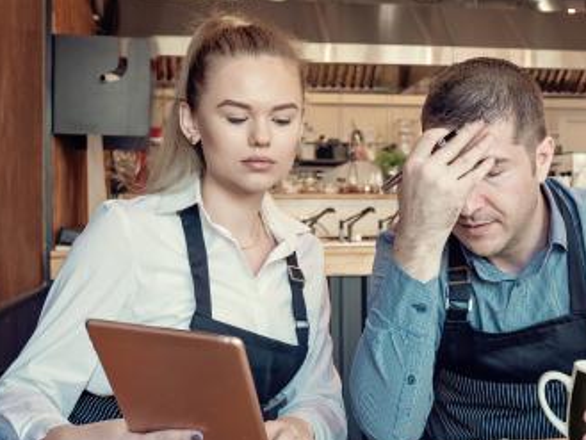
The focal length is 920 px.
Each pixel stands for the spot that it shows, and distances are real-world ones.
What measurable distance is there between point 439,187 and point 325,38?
4720mm

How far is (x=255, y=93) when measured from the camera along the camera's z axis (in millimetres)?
1586

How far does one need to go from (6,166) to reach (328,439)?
165 centimetres

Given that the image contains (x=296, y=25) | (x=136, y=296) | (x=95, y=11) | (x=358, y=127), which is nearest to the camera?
(x=136, y=296)

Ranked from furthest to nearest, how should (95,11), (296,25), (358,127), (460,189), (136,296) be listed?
(358,127), (296,25), (95,11), (136,296), (460,189)

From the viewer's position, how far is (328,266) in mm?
3387

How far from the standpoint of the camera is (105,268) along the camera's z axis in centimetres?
154

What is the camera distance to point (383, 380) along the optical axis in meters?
1.41

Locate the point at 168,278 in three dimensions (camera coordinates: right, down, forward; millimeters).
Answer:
(-208, 99, 1576)

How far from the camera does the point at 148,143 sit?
16.5ft

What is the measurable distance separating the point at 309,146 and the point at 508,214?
6.41 metres

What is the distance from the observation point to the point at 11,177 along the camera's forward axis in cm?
284

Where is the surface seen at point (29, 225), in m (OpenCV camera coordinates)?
(-0.87, 0.02, 3.17)

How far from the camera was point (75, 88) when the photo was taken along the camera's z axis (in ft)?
11.8

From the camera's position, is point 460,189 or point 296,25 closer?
point 460,189

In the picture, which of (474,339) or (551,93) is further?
(551,93)

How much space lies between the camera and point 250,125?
1583mm

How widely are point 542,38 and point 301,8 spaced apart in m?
1.61

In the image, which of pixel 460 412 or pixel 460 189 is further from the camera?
pixel 460 412

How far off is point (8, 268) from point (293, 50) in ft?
4.64

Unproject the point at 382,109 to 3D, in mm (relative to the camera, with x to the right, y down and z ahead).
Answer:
(897, -1108, 9255)

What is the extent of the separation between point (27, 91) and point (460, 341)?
81.5 inches

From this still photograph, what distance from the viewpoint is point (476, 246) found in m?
1.54
